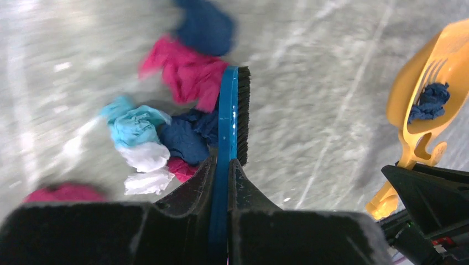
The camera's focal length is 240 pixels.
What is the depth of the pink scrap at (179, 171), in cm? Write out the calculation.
Actual span ≈ 1.7 cm
Opposite edges: (176, 178), (184, 161)
Apparent span = √((184 − 176)² + (178 − 161)²) = 19 px
Depth = focal length × actual span ÷ apparent span = 240 × 1.7 ÷ 19 = 21.5 cm
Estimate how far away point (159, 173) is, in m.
0.20
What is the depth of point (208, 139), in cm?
19.8
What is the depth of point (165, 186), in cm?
21.4
